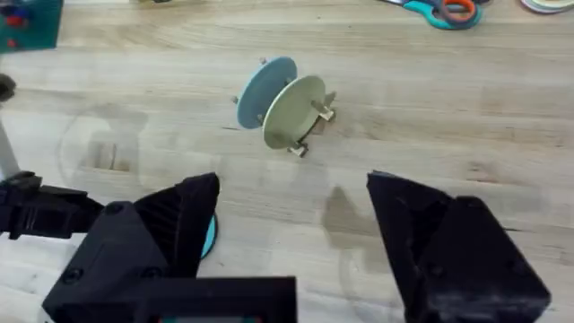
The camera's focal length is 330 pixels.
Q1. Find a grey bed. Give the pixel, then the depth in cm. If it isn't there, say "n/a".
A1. n/a

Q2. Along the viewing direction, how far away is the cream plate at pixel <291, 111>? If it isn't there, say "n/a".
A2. 43.5 centimetres.

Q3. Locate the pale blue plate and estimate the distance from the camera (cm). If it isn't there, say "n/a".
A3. <261, 90>, 42.1 centimetres

